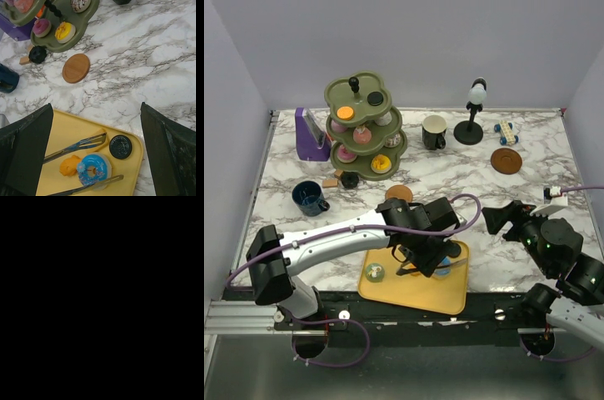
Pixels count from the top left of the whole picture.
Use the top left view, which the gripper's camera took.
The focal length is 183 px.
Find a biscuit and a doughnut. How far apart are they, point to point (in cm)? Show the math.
Biscuit: at (120, 147), depth ≈ 35.4 cm
Doughnut: at (93, 168), depth ≈ 35.0 cm
Gap in the image plane ≈ 6.6 cm
Depth gap = 35.4 − 35.0 = 0.4 cm
Distance = √(gap in the image plane² + depth gap²) = √(6.6² + 0.4²) = 6.6 cm
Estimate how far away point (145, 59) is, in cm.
41.9
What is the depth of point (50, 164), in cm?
43.2
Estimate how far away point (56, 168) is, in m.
0.419
